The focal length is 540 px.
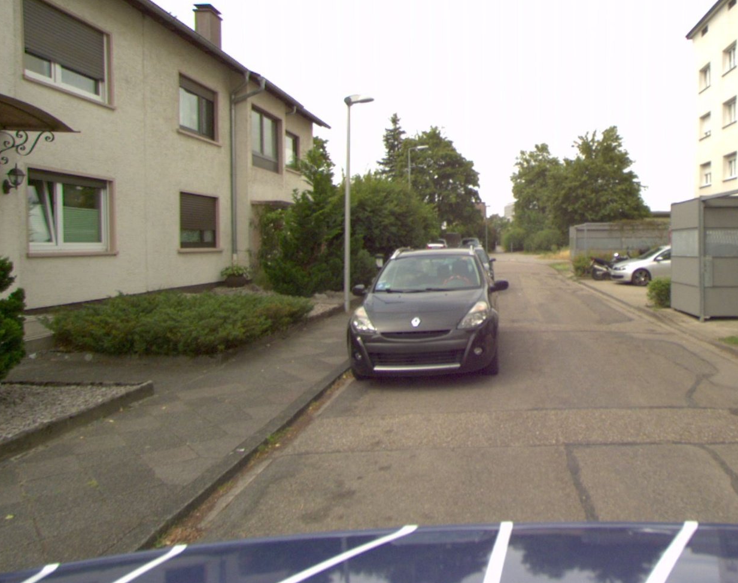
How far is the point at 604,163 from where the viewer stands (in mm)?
27748

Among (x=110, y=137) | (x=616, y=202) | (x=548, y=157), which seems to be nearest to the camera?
(x=110, y=137)

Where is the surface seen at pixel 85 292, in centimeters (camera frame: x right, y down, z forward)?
(-472, -5, 1129)

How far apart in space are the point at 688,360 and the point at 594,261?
1422 cm

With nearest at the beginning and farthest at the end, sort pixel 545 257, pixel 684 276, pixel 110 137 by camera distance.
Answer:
pixel 684 276
pixel 110 137
pixel 545 257

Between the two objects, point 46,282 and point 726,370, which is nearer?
point 726,370

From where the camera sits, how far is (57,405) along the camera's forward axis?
5.98 metres

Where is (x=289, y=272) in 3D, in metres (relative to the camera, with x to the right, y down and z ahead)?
(-1.56, -0.46, 13.11)

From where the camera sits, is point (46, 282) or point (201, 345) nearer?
point (201, 345)

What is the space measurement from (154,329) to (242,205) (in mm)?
9374

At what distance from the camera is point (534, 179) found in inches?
2126

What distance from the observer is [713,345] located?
7.60 metres

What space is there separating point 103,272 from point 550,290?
12395 mm

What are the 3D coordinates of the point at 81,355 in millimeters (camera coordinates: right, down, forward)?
(-3049, 685, 7275)

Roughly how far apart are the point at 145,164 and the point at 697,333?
37.8 ft

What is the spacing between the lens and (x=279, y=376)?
732 cm

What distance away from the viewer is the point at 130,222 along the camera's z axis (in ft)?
40.6

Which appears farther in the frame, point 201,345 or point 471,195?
point 471,195

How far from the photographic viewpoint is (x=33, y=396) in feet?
21.9

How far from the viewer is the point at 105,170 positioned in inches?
459

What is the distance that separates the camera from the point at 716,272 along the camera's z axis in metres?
8.66

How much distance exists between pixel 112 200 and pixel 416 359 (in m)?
8.45

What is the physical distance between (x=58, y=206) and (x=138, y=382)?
749 cm
